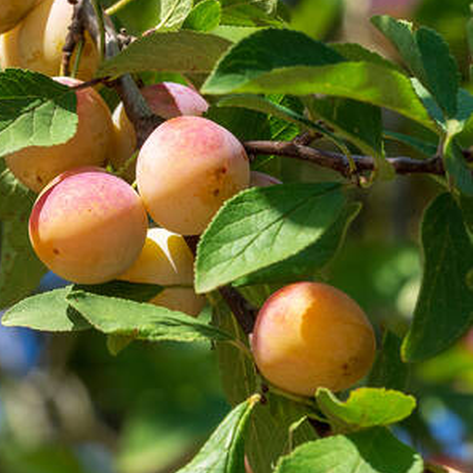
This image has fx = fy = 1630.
how far between the spot at <312, 352> and the red blushed plum at <88, 226>

69 mm

how far between the spot at <461, 211> and the spot at <379, 405>

59 mm

So how far away from us is the spot at <99, 194> in this picture?

446 mm

Give me the range from the camera to the red blushed plum at <88, 226>.

440 mm

Where along the depth axis is the spot at <379, 405>, counting from the camera?

414 mm

